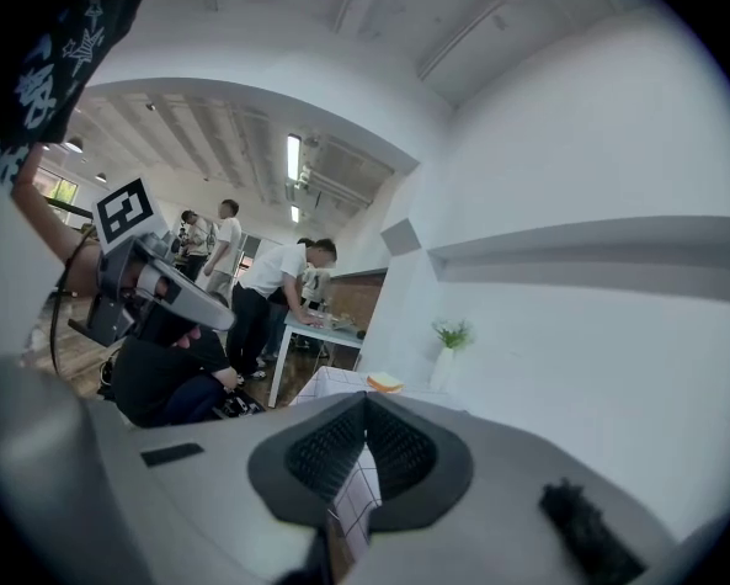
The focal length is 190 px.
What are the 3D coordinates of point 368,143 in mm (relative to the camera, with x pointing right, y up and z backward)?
(22, 1101, -1165)

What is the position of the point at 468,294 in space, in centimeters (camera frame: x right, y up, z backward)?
(54.2, -1.1, -89.7)

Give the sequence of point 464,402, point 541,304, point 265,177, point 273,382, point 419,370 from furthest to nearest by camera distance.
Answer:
1. point 265,177
2. point 273,382
3. point 419,370
4. point 464,402
5. point 541,304

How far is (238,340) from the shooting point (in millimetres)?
1356

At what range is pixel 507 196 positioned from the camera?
25.42 inches

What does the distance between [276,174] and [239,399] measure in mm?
4833

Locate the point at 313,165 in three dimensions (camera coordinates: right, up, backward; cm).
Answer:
(-94.0, 229.6, -294.4)

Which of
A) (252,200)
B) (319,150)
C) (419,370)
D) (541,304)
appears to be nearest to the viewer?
(541,304)

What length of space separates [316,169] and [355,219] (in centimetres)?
131.1

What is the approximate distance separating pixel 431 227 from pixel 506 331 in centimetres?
76.6

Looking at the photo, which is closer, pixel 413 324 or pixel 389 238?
pixel 413 324

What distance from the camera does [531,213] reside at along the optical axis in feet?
1.73

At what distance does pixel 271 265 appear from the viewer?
1.41 m

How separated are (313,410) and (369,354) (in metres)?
1.24

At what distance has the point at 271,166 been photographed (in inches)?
143.94

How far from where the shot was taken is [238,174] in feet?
14.03

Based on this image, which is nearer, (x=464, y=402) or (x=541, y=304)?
(x=541, y=304)

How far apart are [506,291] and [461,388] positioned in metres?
0.49

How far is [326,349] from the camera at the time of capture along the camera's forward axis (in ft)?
9.82

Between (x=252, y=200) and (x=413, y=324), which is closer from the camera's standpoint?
(x=413, y=324)

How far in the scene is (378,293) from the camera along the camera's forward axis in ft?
6.40

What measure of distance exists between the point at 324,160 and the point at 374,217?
1.50m

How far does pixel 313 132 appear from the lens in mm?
2090
